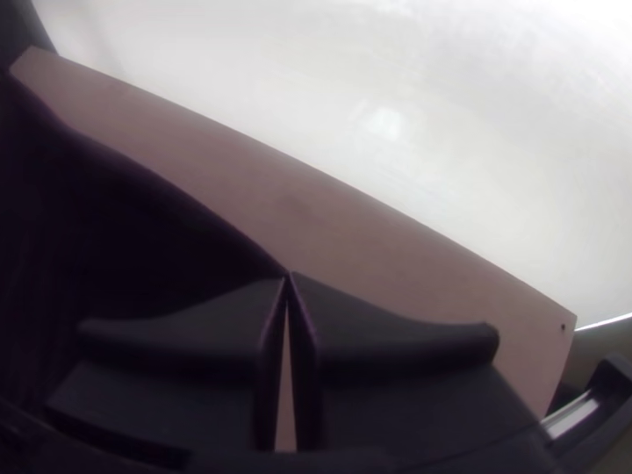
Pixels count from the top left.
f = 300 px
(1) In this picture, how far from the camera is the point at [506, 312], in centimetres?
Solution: Maybe 22.0 centimetres.
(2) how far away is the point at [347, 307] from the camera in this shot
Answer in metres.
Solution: About 0.065 metres.
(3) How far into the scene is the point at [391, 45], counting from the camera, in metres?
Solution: Roughly 0.224 metres from the viewpoint.
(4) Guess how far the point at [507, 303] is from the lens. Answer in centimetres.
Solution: The camera is 22.3 centimetres from the point at [507, 303].
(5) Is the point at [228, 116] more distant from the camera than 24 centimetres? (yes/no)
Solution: Yes
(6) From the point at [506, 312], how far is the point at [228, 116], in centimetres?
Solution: My estimate is 45.4 centimetres.
